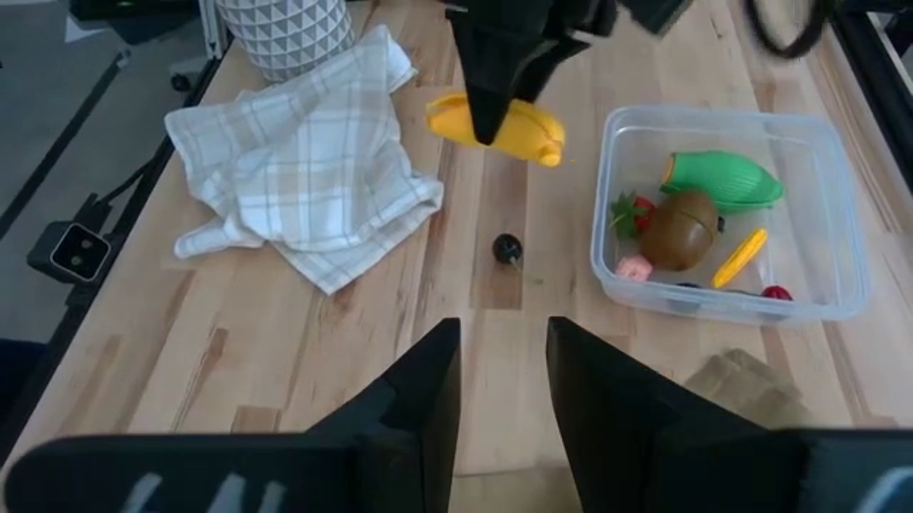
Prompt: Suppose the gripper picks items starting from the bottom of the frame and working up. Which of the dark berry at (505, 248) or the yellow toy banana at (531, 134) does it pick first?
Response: The dark berry.

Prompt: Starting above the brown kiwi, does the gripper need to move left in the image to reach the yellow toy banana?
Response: Yes.

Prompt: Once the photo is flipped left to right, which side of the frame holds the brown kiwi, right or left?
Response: Left.

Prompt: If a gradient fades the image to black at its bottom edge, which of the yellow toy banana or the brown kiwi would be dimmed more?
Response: The brown kiwi.

